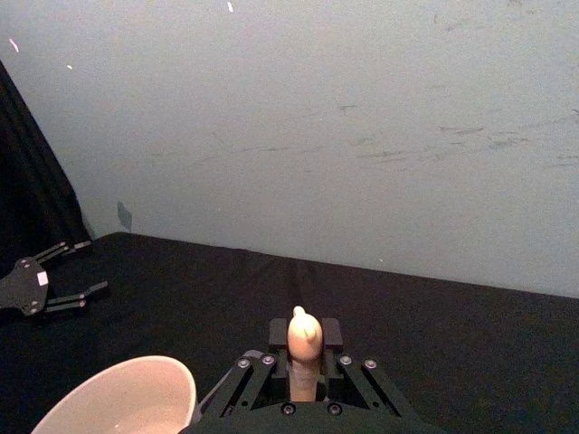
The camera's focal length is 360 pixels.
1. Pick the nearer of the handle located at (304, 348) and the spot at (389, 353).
The handle located at (304, 348).
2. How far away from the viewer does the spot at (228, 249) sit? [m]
Around 0.640 meters.
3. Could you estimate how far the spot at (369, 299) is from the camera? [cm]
Around 42.8 centimeters.
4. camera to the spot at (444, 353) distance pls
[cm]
Around 34.3 centimeters.
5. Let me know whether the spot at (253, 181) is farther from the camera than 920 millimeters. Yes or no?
No.
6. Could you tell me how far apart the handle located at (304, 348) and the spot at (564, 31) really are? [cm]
Around 32.0 centimeters.
